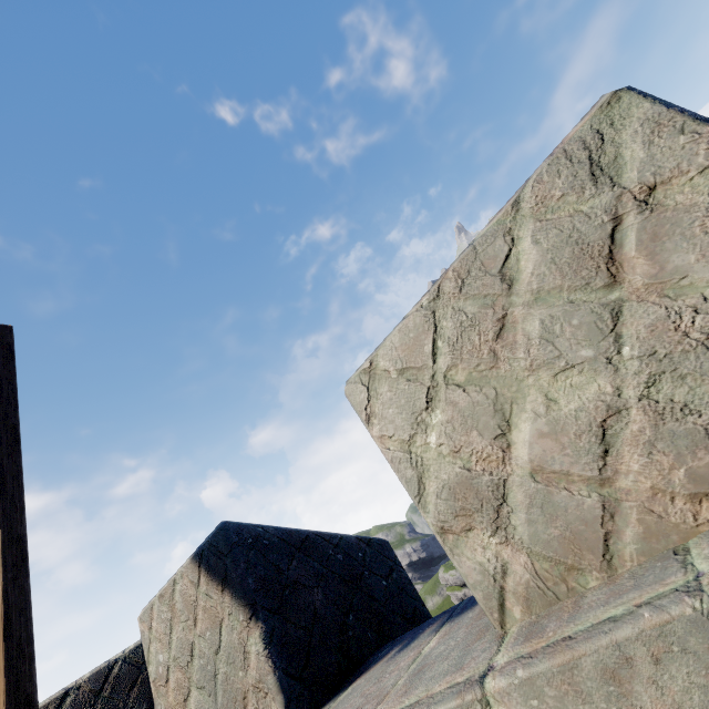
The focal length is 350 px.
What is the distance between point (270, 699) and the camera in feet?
5.37

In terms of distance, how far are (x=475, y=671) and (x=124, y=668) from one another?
379 cm

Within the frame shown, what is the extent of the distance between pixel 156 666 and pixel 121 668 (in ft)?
4.58

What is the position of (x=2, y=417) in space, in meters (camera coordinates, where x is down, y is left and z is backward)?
(0.63, 3.56, -3.59)

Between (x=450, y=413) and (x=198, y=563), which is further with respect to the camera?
(x=198, y=563)

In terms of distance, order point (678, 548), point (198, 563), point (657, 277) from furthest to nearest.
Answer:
1. point (198, 563)
2. point (657, 277)
3. point (678, 548)

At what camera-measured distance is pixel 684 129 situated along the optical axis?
2.94 ft

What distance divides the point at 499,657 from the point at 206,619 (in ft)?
5.80

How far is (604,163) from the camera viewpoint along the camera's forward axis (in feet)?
3.27

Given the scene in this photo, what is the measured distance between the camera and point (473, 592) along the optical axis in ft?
3.75

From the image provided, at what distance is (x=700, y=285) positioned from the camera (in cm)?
85

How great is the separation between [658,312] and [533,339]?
0.97ft

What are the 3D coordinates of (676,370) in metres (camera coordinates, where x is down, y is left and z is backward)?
(0.04, -0.79, -0.87)

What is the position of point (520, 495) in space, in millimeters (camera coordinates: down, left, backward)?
(423, -496, -1062)

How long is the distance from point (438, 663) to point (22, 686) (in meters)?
3.23

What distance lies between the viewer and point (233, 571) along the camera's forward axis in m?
1.89

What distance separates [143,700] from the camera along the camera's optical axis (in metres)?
3.04

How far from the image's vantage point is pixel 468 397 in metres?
1.18

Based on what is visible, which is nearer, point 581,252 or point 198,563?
point 581,252

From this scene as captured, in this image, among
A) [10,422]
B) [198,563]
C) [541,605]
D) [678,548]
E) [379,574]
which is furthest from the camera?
[10,422]

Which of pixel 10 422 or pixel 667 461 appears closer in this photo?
pixel 667 461

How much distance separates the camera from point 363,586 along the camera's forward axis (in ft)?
7.45

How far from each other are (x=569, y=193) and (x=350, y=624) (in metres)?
2.35
